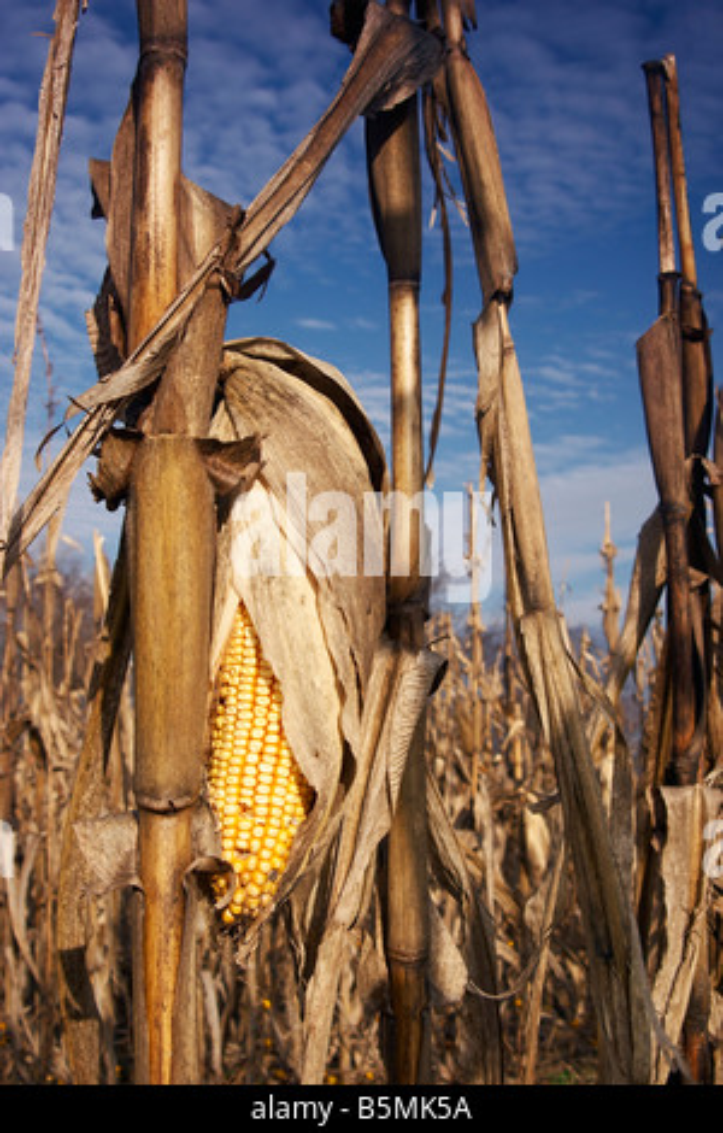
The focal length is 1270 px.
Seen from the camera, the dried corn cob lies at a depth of 20.0 inches.
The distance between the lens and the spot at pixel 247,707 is 20.4 inches.
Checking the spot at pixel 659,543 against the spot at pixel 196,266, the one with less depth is the spot at pixel 196,266.
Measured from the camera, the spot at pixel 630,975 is 19.0 inches away.
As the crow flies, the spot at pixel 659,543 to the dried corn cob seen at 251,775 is 11.4 inches.
